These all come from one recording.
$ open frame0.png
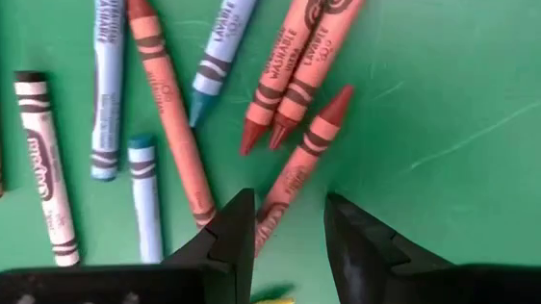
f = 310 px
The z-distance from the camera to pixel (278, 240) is 11.5 cm.
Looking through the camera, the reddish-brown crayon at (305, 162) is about 9.9 cm away.
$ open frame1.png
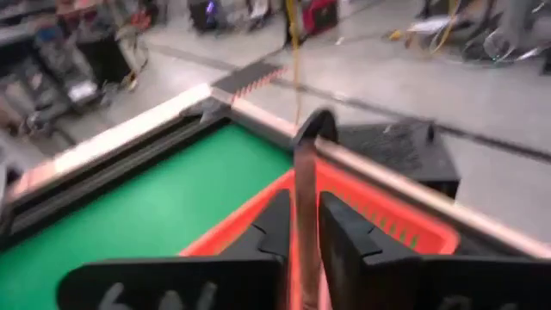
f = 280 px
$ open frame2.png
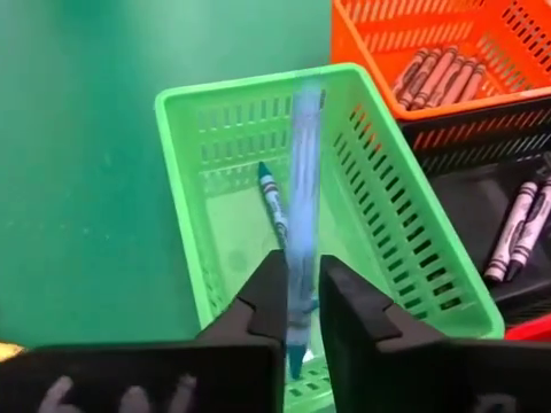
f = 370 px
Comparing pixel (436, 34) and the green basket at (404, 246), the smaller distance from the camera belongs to the green basket at (404, 246).
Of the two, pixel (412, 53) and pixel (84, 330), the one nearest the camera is pixel (84, 330).
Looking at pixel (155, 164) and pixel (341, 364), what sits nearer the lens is pixel (341, 364).
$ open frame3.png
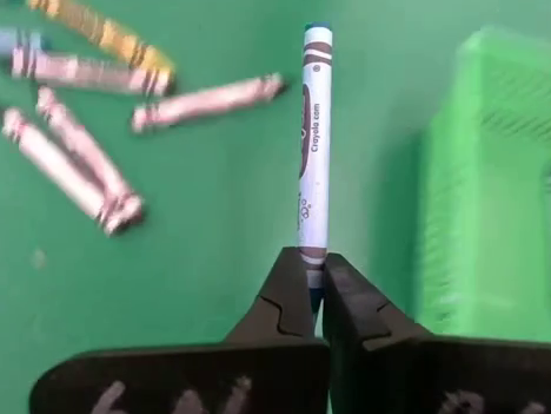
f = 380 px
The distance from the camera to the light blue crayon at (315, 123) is 10.7 cm.
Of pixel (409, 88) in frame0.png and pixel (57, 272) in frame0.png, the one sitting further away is pixel (409, 88) in frame0.png.
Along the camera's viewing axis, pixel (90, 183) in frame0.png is 12.1 cm out.
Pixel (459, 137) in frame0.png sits 9.4 cm from the camera.
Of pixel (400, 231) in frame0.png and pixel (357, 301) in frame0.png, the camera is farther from pixel (400, 231) in frame0.png.
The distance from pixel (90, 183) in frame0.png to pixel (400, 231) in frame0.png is 11.8 cm.
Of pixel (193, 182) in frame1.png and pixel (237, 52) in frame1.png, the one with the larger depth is pixel (237, 52) in frame1.png.
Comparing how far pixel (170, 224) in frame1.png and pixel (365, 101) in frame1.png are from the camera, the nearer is pixel (170, 224) in frame1.png.
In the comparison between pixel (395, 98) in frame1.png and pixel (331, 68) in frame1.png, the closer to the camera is pixel (395, 98) in frame1.png.
